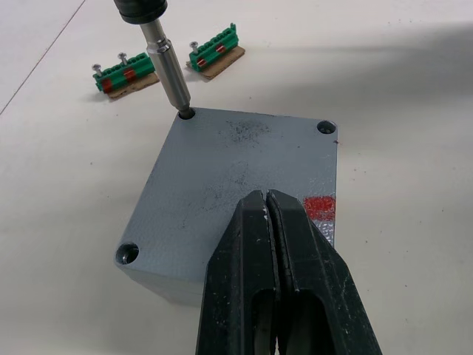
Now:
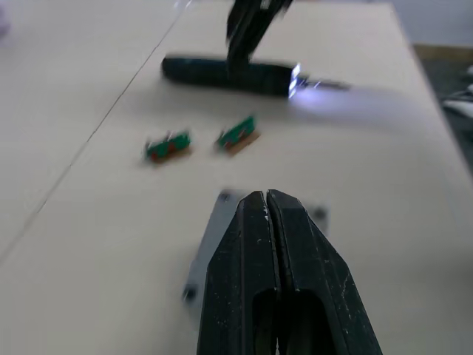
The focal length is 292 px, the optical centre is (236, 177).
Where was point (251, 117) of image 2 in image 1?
[231, 28]
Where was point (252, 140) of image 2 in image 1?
[234, 58]
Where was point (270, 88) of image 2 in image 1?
out of view
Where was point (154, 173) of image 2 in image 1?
[108, 107]
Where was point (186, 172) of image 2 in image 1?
[150, 103]
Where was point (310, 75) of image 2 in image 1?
out of view
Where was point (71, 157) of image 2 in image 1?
[3, 96]
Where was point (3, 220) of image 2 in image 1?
out of view
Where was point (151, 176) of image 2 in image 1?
[106, 111]
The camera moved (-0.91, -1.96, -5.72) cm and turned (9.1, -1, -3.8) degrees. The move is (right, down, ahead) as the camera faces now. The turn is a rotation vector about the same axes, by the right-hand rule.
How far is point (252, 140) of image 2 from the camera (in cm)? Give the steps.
Same point in image 1: (234, 58)
Lens distortion: small
With the camera's turn undone = (234, 58) rotated by (-9.1, 1, 3.8) degrees = (245, 109)
Parallax in y = 109 − 140 = -31 px
Pixels from centre = 109 − 177 = -68 px
Depth = (focal length × move down − pixels from centre × move ahead) ÷ parallax = (292 × (-1.96) − (-68) × (-5.72)) ÷ (-31) = (-572.32 − 388.96) ÷ (-31) = -961.28 ÷ (-31) = 31.0 cm
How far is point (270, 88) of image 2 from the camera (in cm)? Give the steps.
Same point in image 1: out of view, so can't triangulate
Depth ≈ 34.5 cm
